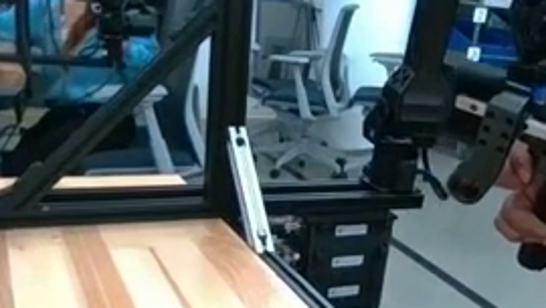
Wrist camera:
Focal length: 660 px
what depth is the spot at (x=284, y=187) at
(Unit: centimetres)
Its depth is about 83.8 cm.
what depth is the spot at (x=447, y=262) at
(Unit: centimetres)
Its depth is about 299.2 cm.
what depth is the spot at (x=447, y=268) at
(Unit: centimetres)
Its depth is about 290.8 cm.
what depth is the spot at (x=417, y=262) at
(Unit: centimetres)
Its depth is about 296.2 cm.
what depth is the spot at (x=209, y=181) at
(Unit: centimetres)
Its depth is about 76.2 cm.
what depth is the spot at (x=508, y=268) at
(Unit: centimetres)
Its depth is about 296.2 cm.
